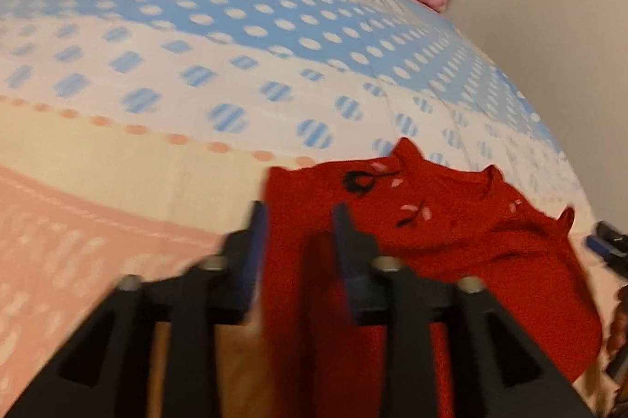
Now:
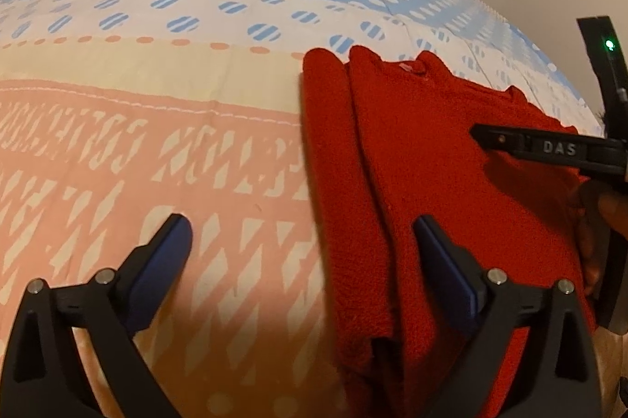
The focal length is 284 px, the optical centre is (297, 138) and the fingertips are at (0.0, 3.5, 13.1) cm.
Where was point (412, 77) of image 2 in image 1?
[383, 181]
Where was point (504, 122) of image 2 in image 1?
[475, 216]
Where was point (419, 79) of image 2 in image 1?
[391, 181]
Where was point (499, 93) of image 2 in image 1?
[476, 178]
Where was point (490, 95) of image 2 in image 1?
[466, 184]
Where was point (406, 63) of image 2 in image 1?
[380, 161]
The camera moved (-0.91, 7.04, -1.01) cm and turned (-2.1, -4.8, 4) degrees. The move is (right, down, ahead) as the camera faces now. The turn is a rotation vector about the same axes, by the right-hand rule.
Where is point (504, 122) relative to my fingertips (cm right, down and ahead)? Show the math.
Same point in image 1: (475, 216)
Lens distortion: too large to triangulate
Estimated depth ≈ 20.4 cm
Right of the camera ≈ 18.5 cm
Down from the camera ≈ -1.4 cm
From the fingertips = (right, down, depth) − fingertips = (18.5, -1.4, 20.4) − (0.0, 3.5, 13.1) = (18.5, -4.9, 7.3) cm
Is that point where the fingertips would close? no
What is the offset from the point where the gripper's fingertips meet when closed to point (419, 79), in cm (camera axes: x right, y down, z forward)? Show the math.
Same point in image 1: (391, 181)
Lens distortion: too large to triangulate
Estimated depth ≈ 21.1 cm
Right of the camera ≈ 9.9 cm
Down from the camera ≈ -4.8 cm
From the fingertips = (right, down, depth) − fingertips = (9.9, -4.8, 21.1) − (0.0, 3.5, 13.1) = (9.9, -8.3, 8.0) cm
Is that point where the fingertips would close? no
